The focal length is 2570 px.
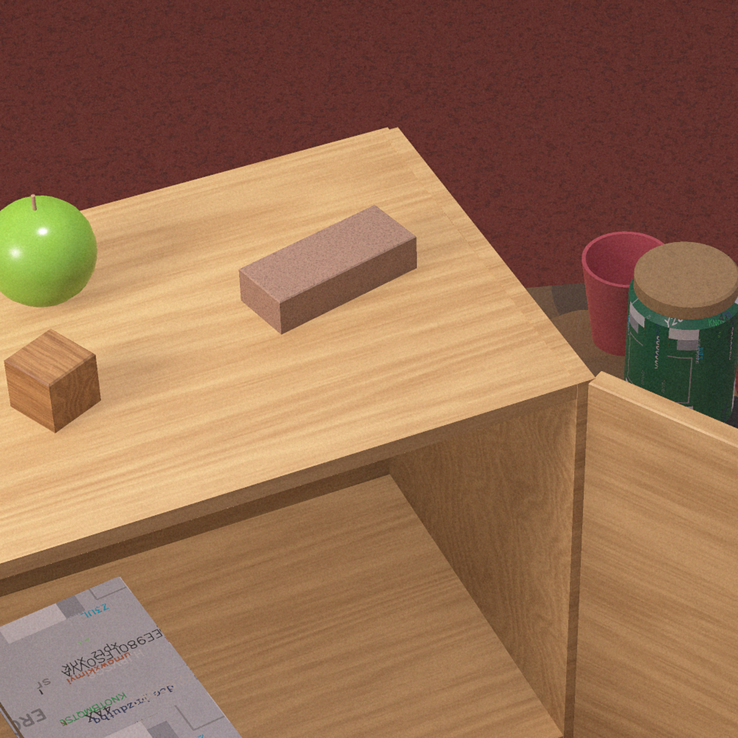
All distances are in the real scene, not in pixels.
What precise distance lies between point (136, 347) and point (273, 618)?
1.043ft

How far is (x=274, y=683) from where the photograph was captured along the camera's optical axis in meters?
1.720

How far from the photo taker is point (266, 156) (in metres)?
3.526

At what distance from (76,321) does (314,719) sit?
0.334 meters

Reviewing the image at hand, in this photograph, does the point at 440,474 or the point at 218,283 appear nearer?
the point at 218,283

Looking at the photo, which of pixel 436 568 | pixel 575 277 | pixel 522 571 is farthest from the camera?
pixel 575 277

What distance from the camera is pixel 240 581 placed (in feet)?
5.883

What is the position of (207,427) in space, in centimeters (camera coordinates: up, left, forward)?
(-3.3, 9.2, 146.1)

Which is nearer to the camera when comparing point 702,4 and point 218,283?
point 218,283

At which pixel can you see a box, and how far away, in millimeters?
[328,269], 1528 millimeters

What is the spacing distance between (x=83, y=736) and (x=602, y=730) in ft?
1.104

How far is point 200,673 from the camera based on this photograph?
5.669 ft

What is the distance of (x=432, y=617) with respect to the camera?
1.763 m

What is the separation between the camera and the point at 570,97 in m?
3.620

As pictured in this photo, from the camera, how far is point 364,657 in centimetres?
173.6

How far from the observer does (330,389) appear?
4.868ft

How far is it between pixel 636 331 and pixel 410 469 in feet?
0.645

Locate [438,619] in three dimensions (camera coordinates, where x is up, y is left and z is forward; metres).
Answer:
(-0.172, -0.048, 1.761)
